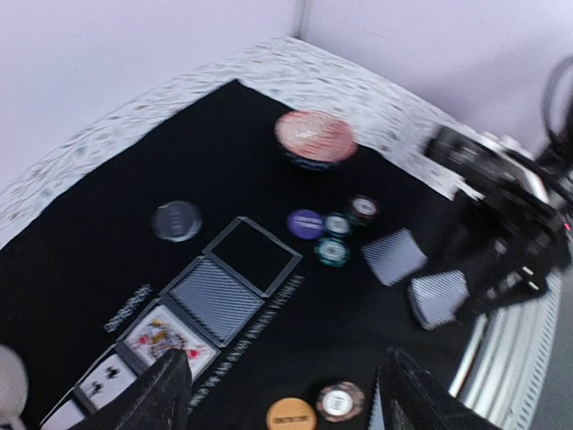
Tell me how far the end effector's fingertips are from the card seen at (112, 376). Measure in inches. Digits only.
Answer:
11.2
